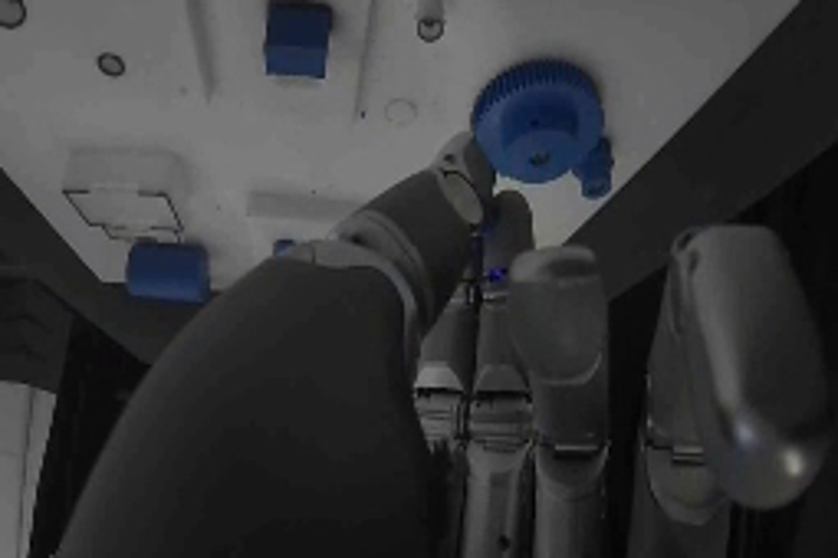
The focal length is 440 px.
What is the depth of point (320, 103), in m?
0.174
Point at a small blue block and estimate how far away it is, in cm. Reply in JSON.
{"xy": [300, 34], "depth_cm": 13.0}
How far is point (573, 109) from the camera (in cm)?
15.8
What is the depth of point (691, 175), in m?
0.202
